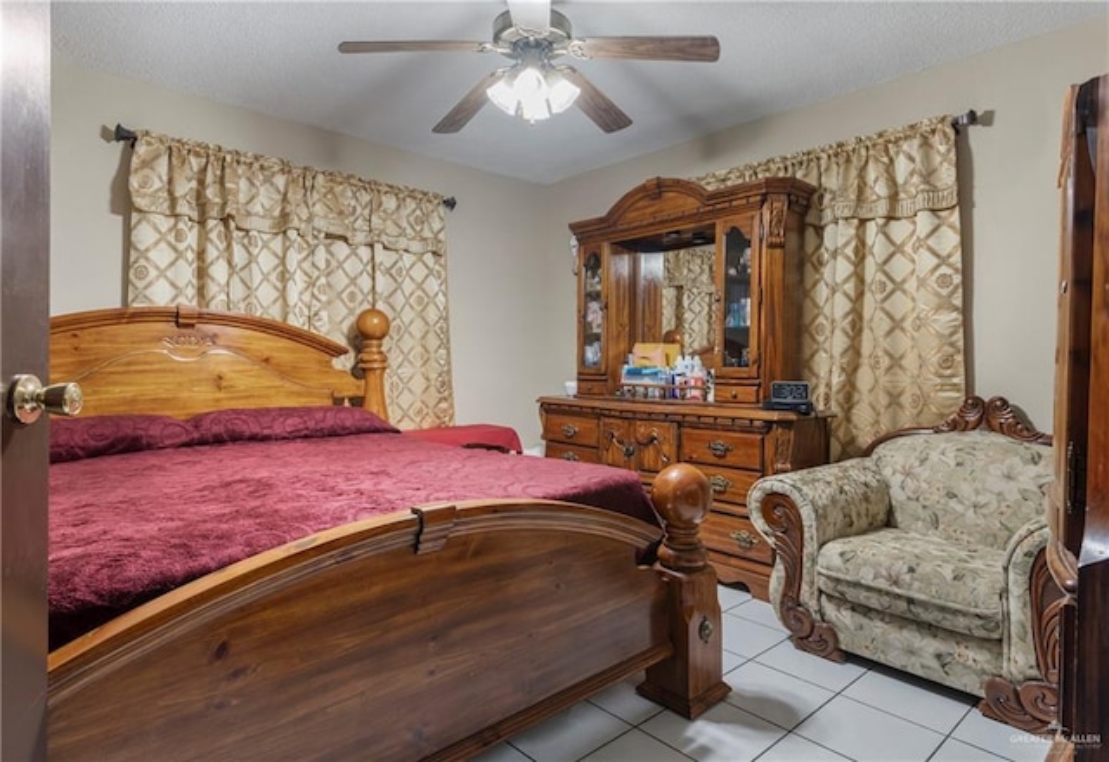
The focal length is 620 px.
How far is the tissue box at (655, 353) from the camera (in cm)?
357.0
